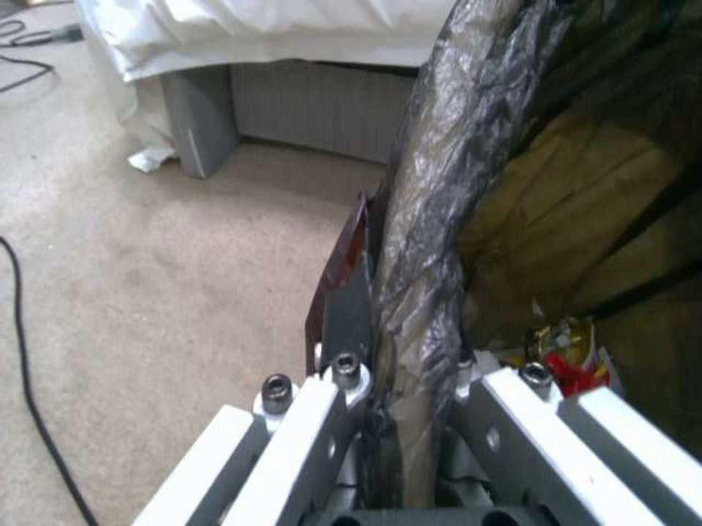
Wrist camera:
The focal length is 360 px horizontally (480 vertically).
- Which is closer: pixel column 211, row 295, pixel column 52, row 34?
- Pixel column 211, row 295.
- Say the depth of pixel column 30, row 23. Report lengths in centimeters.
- 124.6 centimeters.
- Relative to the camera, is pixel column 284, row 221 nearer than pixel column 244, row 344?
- No.
